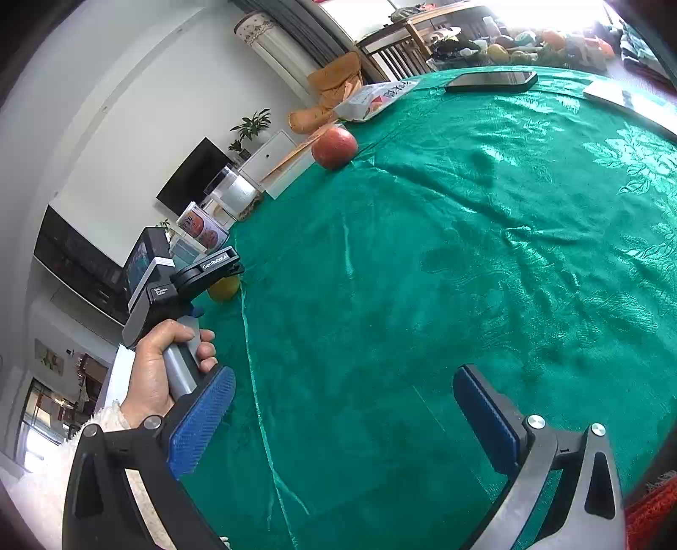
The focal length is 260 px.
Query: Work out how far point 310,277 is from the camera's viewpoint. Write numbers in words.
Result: Twenty-five centimetres
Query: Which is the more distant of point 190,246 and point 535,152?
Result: Point 190,246
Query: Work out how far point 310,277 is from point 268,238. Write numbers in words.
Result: Seventeen centimetres
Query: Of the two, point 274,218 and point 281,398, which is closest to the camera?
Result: Point 281,398
